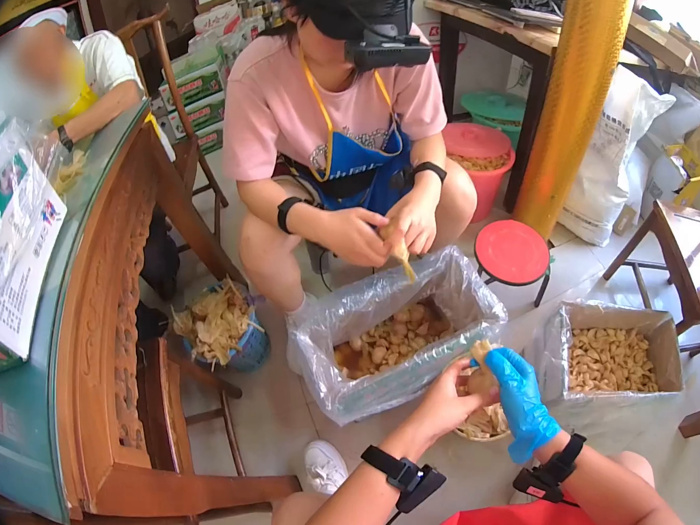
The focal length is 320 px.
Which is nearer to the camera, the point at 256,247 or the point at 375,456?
the point at 375,456

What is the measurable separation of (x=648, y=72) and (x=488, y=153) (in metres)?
0.70

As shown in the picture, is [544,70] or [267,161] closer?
[267,161]

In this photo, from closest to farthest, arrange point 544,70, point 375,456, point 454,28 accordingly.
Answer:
point 375,456, point 544,70, point 454,28

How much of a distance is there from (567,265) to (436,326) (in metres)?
0.57

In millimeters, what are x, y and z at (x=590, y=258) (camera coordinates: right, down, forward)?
(893, -13, 950)

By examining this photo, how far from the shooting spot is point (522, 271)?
769 mm

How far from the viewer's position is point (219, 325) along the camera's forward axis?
31.48 inches

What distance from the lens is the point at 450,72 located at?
118.0 cm

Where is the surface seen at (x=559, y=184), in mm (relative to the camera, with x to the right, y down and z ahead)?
(605, -236, 769)

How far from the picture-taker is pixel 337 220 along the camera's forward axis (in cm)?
52.4

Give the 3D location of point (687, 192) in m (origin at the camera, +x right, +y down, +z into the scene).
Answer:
(1.386, -0.309, 0.740)

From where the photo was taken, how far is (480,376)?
0.38 metres

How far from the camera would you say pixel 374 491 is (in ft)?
0.89

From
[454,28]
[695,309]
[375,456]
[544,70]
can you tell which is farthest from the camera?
[454,28]

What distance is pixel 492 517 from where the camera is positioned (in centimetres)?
40.1

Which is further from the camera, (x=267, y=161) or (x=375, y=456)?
(x=267, y=161)

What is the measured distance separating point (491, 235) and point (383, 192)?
337mm

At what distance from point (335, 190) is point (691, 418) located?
1.38 metres

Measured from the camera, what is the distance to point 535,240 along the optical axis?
0.80 m

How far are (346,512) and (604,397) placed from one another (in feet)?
1.91

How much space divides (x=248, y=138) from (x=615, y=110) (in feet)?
3.27

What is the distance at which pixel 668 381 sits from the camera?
1.473 ft
